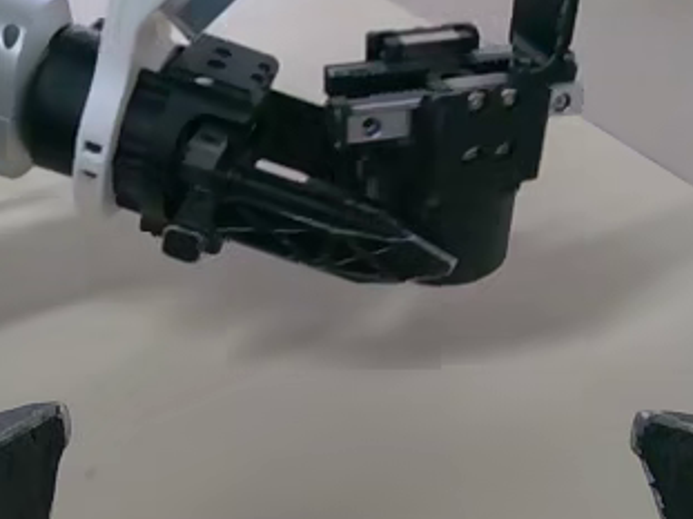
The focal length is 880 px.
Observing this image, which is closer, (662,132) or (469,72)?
(469,72)

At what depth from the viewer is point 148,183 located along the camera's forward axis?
0.251 meters

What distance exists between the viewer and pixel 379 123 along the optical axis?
0.793 ft

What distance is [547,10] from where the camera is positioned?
248 mm

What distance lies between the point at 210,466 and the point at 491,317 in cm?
11.1

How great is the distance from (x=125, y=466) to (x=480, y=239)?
0.414 feet

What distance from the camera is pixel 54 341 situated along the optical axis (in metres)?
0.299

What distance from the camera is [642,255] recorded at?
0.336 meters

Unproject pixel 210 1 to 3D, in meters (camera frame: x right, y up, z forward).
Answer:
(-0.038, 0.072, 0.250)

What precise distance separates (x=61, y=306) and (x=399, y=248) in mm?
135

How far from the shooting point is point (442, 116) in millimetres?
239

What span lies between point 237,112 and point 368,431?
103 millimetres

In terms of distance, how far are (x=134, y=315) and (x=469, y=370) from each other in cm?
11.9

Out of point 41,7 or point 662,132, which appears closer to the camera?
point 41,7

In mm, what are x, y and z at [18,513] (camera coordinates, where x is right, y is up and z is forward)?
(-32, -25, 83)

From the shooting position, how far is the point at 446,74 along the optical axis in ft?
0.833

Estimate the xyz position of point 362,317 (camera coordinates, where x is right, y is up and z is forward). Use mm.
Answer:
(5, -21, 306)

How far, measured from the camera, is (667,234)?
345 mm

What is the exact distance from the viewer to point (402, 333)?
300 millimetres

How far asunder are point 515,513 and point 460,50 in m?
0.134

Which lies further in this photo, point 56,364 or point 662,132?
point 662,132
